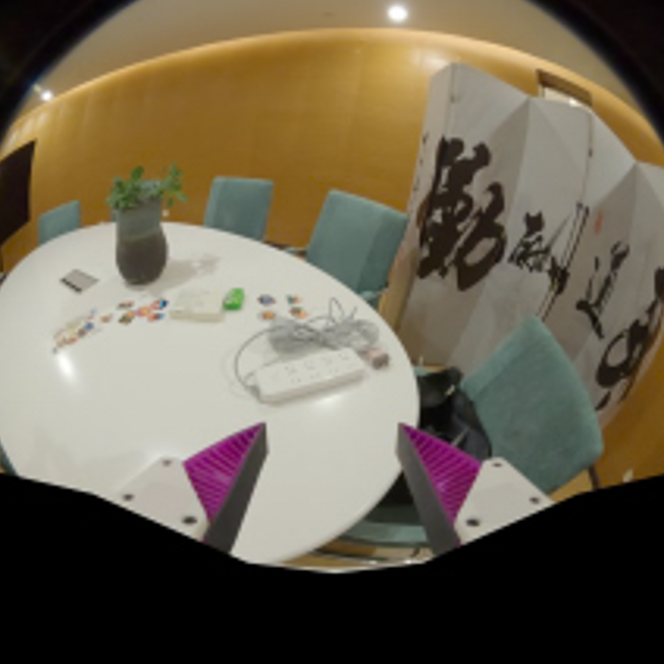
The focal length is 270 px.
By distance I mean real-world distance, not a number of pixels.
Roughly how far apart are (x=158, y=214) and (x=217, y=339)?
477 mm

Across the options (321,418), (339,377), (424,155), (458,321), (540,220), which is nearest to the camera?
(321,418)

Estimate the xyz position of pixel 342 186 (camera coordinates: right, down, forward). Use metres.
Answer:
(0.103, -1.414, 2.401)

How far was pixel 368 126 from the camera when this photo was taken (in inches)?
77.10

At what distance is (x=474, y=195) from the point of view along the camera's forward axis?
1039mm

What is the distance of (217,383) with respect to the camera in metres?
0.523

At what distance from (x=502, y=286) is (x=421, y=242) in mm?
484

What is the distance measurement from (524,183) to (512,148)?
18.0 centimetres

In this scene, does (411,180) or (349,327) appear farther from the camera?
(411,180)

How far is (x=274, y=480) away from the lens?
386mm

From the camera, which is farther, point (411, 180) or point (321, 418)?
point (411, 180)

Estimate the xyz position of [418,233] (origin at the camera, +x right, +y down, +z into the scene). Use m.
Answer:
(0.441, -0.505, 1.295)

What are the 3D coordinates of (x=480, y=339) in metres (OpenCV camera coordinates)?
(0.838, 0.048, 1.387)

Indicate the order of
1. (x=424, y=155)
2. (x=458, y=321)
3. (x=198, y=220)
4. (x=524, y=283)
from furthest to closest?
(x=198, y=220), (x=458, y=321), (x=424, y=155), (x=524, y=283)

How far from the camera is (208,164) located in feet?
8.183

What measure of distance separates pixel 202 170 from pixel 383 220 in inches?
104.22

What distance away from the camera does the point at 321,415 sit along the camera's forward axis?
20.00 inches

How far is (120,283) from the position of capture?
743mm

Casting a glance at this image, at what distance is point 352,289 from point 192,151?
278.7cm

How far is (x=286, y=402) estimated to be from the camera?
1.699ft

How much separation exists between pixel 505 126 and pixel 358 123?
163.9 cm

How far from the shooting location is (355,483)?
15.84 inches
